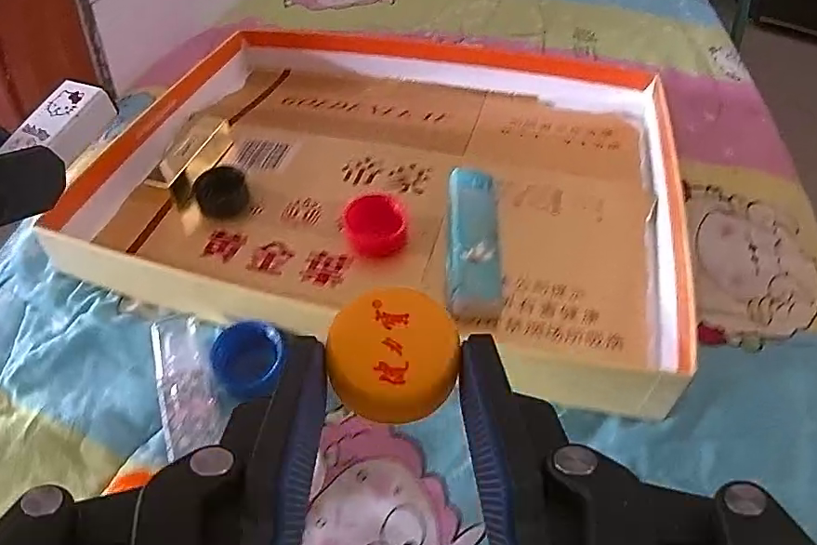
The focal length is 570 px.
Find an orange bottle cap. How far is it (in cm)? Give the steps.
Pixel: (393, 345)
Endpoints: (392, 288), (392, 422)
Apparent span = 422 − 288 = 134 px
Actual span ≈ 3.0 cm
Depth = focal length × actual span / apparent span = 570 × 3.0 / 134 = 12.8 cm
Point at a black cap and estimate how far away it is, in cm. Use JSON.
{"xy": [223, 194], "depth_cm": 28.8}
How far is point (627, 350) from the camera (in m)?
0.220
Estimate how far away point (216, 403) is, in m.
0.196
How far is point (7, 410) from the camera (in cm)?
19.8
